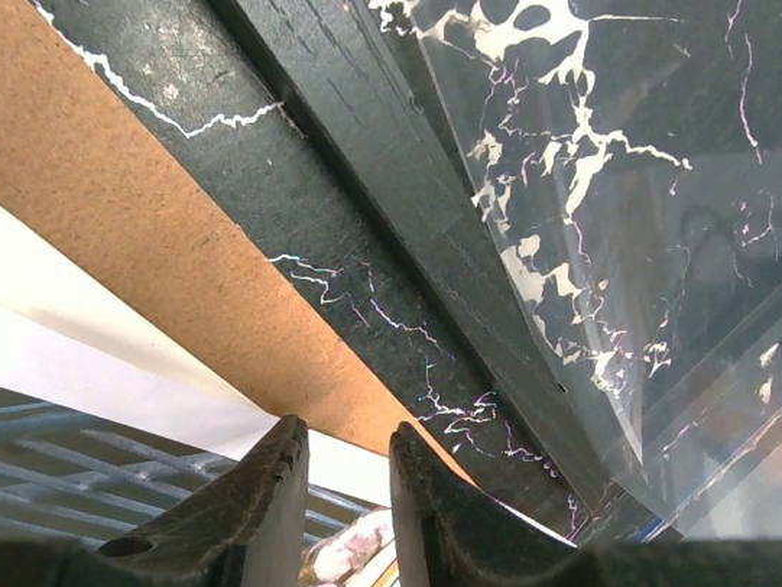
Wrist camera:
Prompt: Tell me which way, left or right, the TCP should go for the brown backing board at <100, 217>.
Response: Left, as far as I can tell.

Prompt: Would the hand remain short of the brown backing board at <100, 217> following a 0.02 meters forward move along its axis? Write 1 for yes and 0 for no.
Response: 0

